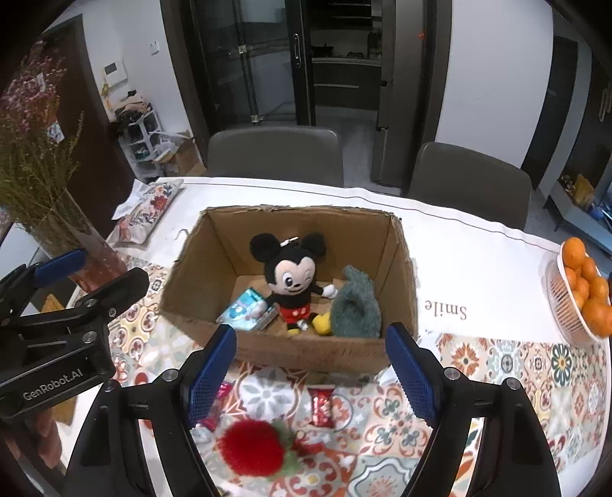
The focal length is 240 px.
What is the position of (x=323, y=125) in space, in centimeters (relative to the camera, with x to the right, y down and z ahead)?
(16.0, -165.4, 247.4)

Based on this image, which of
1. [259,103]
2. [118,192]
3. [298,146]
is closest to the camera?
[298,146]

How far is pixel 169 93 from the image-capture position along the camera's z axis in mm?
1095

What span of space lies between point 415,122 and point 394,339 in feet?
5.013

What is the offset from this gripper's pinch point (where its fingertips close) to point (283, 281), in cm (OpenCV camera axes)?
(-3.2, -1.5, 14.8)

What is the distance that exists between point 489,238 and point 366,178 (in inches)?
58.69

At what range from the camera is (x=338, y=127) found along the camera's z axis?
7.865ft

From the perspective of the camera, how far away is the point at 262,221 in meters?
0.278

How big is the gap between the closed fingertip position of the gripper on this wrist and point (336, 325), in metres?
0.162

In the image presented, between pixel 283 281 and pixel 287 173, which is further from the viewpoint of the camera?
pixel 287 173

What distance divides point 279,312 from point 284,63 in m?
1.385

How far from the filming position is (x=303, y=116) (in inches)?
48.59

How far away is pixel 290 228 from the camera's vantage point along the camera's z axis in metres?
0.281

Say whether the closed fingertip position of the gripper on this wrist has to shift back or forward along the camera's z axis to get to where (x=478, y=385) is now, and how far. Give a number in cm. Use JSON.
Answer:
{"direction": "back", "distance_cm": 6.6}

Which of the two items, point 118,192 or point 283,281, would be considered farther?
point 118,192

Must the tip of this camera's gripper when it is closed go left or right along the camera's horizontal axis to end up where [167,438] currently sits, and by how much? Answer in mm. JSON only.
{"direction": "left", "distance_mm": 44}

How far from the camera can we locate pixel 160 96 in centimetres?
111.2

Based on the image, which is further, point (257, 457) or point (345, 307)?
point (345, 307)

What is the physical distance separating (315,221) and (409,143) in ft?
4.677

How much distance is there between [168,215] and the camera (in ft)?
1.695

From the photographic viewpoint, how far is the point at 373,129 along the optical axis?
7.757ft

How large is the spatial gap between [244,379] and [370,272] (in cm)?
23.7

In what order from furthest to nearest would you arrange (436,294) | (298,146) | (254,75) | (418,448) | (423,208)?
(254,75)
(298,146)
(423,208)
(436,294)
(418,448)

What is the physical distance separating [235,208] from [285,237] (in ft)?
0.240

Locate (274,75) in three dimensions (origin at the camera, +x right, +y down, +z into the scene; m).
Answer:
(-0.211, -1.117, 1.058)

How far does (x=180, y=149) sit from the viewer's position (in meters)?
1.344

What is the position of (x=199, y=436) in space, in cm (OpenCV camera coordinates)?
(-15.5, 24.5, 24.0)
